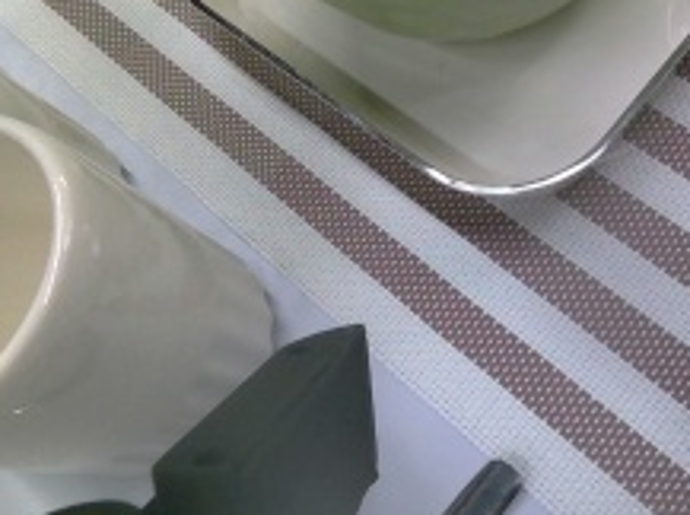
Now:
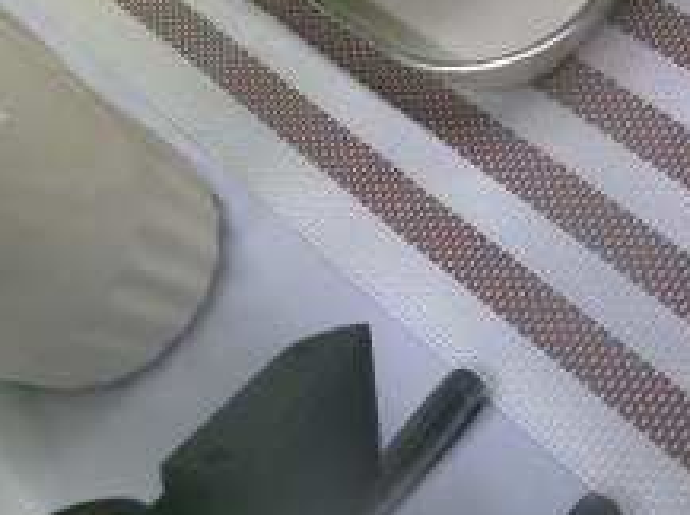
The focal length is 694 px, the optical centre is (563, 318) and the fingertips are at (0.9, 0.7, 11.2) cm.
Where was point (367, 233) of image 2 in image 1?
[407, 331]
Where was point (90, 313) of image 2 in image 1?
[166, 416]
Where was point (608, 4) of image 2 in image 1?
[623, 126]
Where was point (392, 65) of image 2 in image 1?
[427, 179]
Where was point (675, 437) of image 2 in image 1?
out of view
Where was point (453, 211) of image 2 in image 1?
[485, 311]
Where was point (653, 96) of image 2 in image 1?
[665, 207]
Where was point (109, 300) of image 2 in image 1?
[184, 404]
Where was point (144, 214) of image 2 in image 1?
[216, 327]
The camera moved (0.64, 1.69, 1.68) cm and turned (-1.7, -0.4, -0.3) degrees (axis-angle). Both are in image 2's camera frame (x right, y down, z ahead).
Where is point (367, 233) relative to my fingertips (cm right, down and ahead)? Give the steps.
Same point in image 1: (407, 331)
Lens distortion: small
Corrected for the turn = (407, 331) rotated by (1.7, 0.4, 0.3) degrees = (412, 310)
Shift in y = 310 - 233 = 77 px
Pixels from centre = 310 - 318 = -8 px
Depth = (focal length * move down - pixels from centre * move ahead) / shift = (694 * 1.69 - (-8) * 1.68) / 77 = (1172.86 - (-13.44)) / 77 = 1186.3 / 77 = 15.4 cm
Right of the camera = (x - centre x) * depth / focal length = (367 - 563) * 15.4 / 694 = -4.3 cm
Down from the camera = (y - centre y) * depth / focal length = (233 - 318) * 15.4 / 694 = -1.9 cm
From the fingertips = (right, down, depth) - fingertips = (-4.3, -1.9, 15.4) - (0.9, 0.7, 11.2) = (-5.2, -2.6, 4.2) cm
Between the fingers? no
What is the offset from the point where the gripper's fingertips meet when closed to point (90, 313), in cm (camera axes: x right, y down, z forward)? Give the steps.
Same point in image 1: (166, 416)
Lens distortion: small
Corrected for the turn = (166, 416) rotated by (1.7, 0.4, 0.3) degrees = (173, 393)
Shift in x = 173 - 90 = 83 px
Pixels from centre = 173 - 563 = -390 px
Depth = (focal length * move right - pixels from centre * move ahead) / shift = (694 * 0.64 - (-390) * 1.68) / 83 = (444.16 - (-655.2)) / 83 = 1099.36 / 83 = 13.2 cm
Right of the camera = (x - centre x) * depth / focal length = (90 - 563) * 13.2 / 694 = -9.0 cm
Down from the camera = (y - centre y) * depth / focal length = (313 - 318) * 13.2 / 694 = -0.1 cm
From the fingertips = (right, down, depth) - fingertips = (-9.0, -0.1, 13.2) - (0.9, 0.7, 11.2) = (-9.9, -0.8, 2.0) cm
Between the fingers? no
